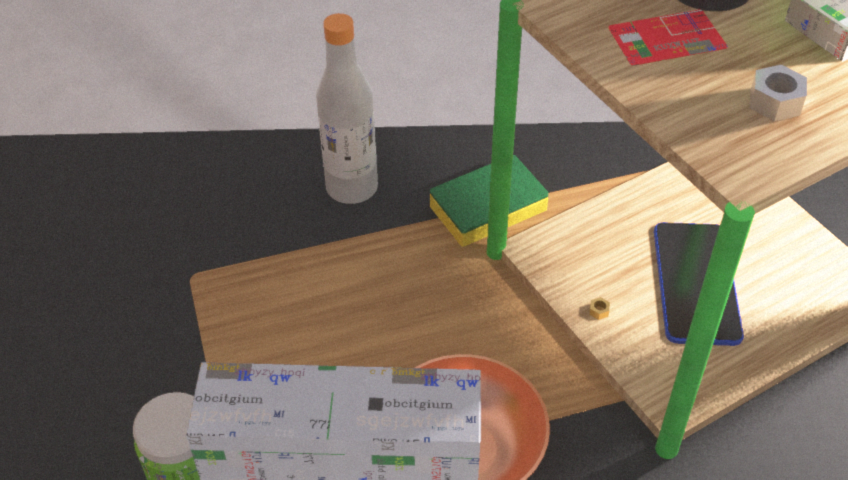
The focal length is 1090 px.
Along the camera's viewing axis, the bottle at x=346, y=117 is 114 cm out.
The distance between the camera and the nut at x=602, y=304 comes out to 111 cm.
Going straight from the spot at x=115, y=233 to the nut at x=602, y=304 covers 54 cm.
